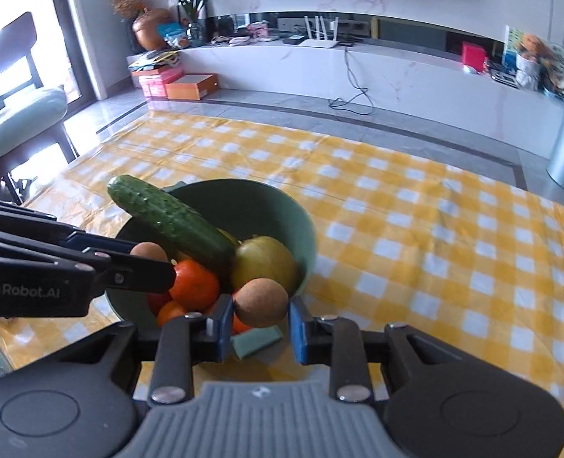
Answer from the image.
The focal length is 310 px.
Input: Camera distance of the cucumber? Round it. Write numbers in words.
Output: Eleven inches.
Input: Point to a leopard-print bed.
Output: Not in the image.
